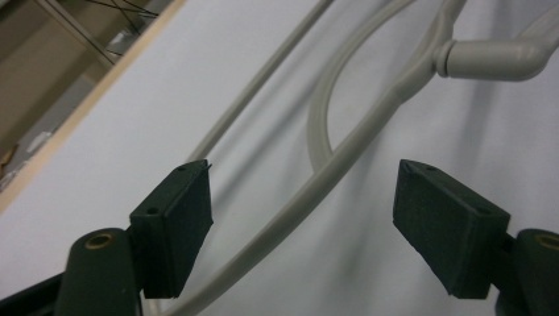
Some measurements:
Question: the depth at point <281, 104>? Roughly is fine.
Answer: Depth: 21 cm.

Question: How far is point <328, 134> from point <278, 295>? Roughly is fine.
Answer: It comes to 10 cm.

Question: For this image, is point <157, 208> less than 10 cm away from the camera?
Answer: yes

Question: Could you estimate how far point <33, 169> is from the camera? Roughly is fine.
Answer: Around 35 cm.

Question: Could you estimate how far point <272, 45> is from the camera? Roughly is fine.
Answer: Depth: 26 cm.

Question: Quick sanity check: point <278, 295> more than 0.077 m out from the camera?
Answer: yes

